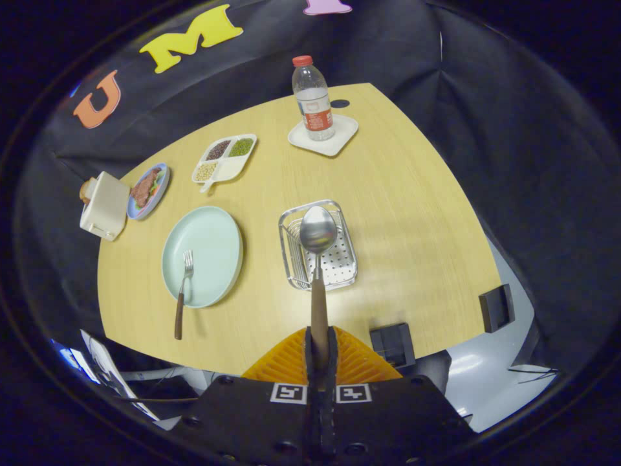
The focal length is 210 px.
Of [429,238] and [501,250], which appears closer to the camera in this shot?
[429,238]

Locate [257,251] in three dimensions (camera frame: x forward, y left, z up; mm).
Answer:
(339, 88, -35)

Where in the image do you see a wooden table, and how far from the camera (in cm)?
(400, 213), 30.1 cm

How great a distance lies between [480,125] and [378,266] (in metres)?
0.728

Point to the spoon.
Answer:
[318,259]

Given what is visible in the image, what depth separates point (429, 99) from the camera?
1.902 ft

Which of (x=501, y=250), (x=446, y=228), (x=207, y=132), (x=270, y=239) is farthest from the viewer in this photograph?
(x=501, y=250)

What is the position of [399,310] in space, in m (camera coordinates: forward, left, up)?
(0.241, -0.117, -0.118)

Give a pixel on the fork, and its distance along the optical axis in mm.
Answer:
(184,291), 332 mm

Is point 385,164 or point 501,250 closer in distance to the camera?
point 385,164

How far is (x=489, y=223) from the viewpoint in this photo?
67.3cm

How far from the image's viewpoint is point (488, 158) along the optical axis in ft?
1.663

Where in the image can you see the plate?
[213,239]

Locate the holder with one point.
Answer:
[292, 228]

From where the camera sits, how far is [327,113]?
1.089ft

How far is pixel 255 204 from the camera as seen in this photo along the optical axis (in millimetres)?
378

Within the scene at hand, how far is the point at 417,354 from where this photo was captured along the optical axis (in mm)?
204

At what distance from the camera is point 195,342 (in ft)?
0.969

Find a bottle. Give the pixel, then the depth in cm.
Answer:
(312,97), 28.5 cm

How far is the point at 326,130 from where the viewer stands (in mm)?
371

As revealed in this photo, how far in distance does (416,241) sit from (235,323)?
0.320 meters

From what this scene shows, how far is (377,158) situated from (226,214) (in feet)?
0.981

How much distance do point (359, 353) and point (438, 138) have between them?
1017 millimetres
